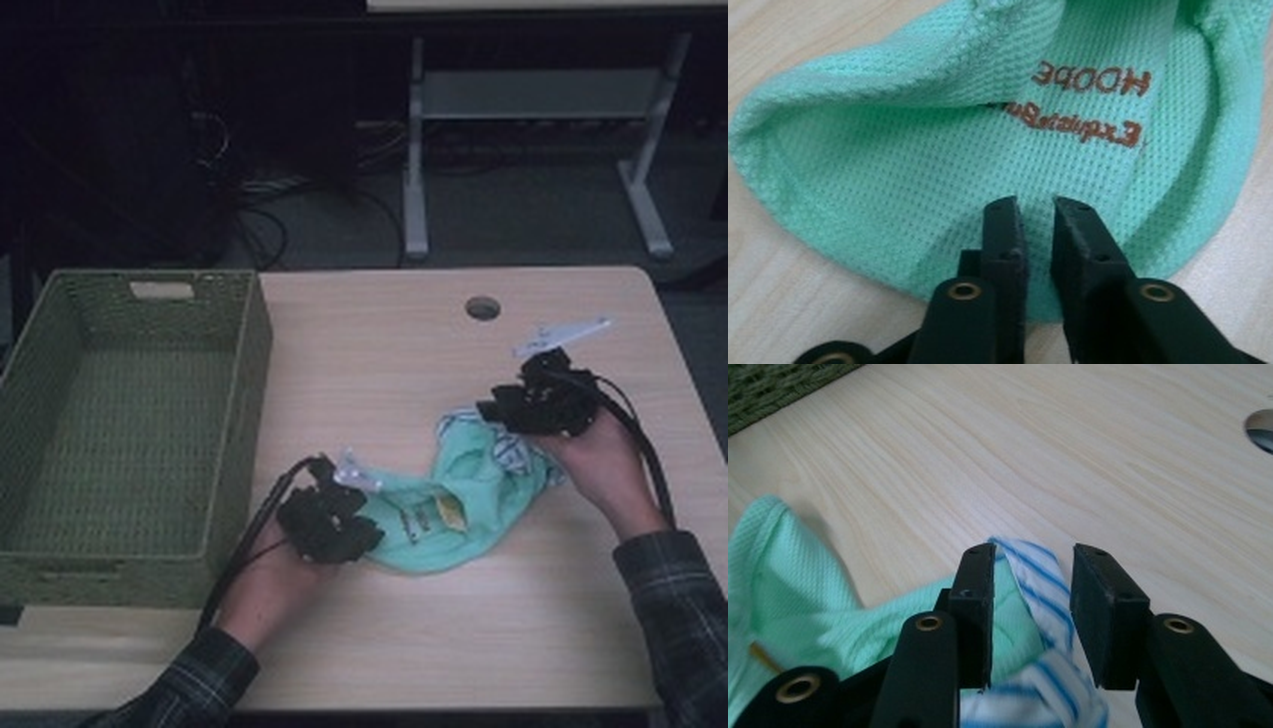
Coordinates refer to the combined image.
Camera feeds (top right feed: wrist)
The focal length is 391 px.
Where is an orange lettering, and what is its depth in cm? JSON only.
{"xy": [1132, 135], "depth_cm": 10.4}
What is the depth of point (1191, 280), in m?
0.116
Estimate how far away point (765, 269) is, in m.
0.108
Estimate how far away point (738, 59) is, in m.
0.126
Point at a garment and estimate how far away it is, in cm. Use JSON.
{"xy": [981, 144], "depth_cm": 10.2}
